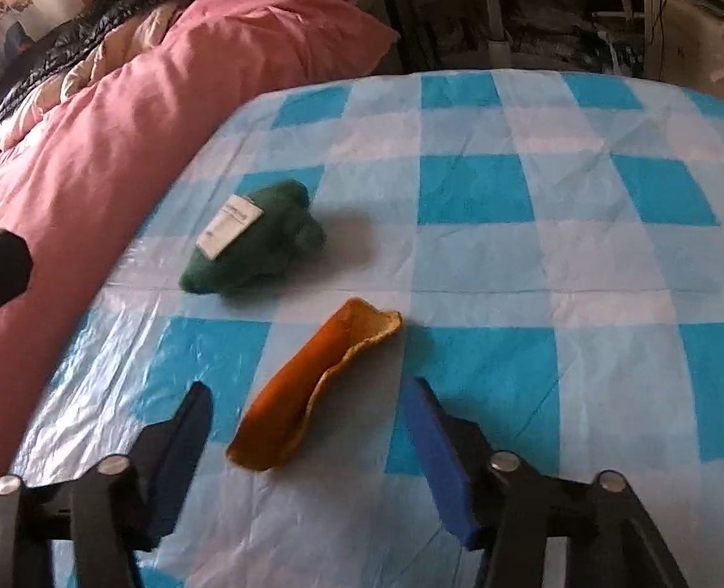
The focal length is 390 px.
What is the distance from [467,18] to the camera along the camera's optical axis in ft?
3.449

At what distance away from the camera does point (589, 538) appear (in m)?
0.059

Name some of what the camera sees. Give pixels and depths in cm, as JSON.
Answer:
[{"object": "orange peel", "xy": [312, 394], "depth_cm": 12.0}]

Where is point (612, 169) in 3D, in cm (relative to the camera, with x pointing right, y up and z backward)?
(13.6, 6.4, -16.6)

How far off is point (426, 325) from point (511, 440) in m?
0.052

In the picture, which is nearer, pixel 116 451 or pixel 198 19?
pixel 116 451

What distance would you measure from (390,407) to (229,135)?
246 millimetres

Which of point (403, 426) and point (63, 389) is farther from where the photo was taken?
point (63, 389)

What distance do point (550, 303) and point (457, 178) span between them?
8.4 cm

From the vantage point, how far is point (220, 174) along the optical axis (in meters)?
0.238

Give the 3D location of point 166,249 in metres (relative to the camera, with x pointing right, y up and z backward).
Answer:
(-0.112, 0.026, -0.202)

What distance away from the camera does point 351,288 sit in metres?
0.158

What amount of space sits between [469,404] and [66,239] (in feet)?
0.804

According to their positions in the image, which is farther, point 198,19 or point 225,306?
point 198,19

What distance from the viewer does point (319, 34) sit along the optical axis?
453 millimetres

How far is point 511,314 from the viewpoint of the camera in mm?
135

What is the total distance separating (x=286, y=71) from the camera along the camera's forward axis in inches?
15.34

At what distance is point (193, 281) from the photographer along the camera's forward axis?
160mm
